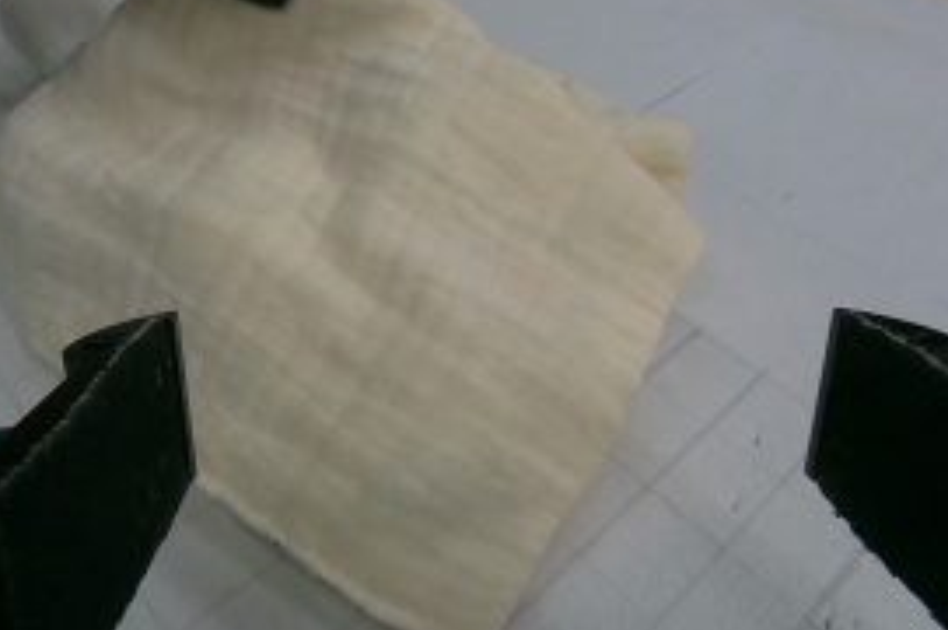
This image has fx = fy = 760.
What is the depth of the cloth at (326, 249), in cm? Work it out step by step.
Actual size ≈ 15.4 cm
Opposite edges: (49, 84), (617, 423)
Size in pixels = sqrt((617 - 49)^2 + (423 - 84)^2) = 661 px
Depth = focal length * actual size / size in pixels = 760 * 15.4 / 661 = 17.7 cm
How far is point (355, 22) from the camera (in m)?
0.165
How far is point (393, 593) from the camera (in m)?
0.147
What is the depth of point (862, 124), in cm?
26.8
